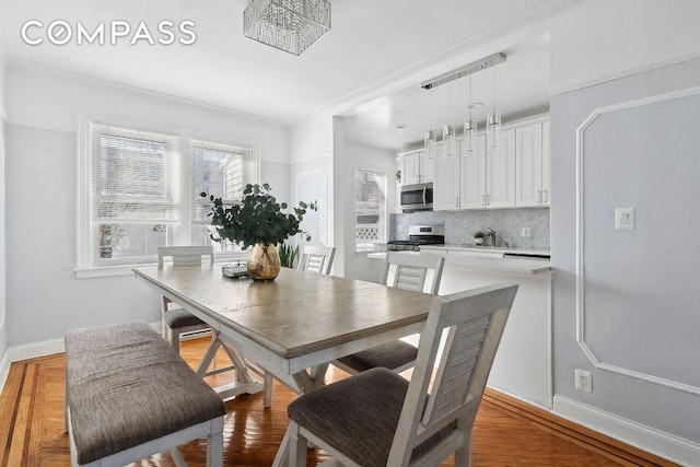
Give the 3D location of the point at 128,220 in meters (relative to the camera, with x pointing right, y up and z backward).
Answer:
(-2.17, 0.13, -3.42)

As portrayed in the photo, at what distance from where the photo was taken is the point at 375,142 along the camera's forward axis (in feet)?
18.0

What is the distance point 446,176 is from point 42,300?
4.68 m

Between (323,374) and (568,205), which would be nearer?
(323,374)

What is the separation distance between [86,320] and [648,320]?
4.22 metres

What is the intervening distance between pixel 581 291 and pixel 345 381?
5.22 feet

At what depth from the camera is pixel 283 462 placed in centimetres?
125

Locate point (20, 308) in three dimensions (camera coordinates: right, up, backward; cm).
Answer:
(-275, -63, -291)

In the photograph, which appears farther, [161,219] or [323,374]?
[161,219]

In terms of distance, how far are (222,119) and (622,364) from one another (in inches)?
164

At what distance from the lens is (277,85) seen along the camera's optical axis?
338 cm

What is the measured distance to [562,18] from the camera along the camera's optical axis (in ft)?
7.00

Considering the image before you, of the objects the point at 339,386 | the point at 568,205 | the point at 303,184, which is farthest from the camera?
the point at 303,184

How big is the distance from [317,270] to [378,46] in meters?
1.78

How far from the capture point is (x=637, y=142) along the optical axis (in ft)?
6.10

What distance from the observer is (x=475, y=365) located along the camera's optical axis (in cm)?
107

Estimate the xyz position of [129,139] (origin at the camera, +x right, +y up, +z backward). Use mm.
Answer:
(-2178, 929, -3449)

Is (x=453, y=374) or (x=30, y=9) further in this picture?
(x=30, y=9)

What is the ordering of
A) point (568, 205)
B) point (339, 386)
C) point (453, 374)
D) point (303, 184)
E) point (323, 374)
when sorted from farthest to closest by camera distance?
1. point (303, 184)
2. point (568, 205)
3. point (323, 374)
4. point (339, 386)
5. point (453, 374)

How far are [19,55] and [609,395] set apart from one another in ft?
15.4

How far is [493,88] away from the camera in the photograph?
11.1ft

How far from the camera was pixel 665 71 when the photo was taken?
1.77 meters

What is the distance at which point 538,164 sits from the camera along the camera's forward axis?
3.93 metres
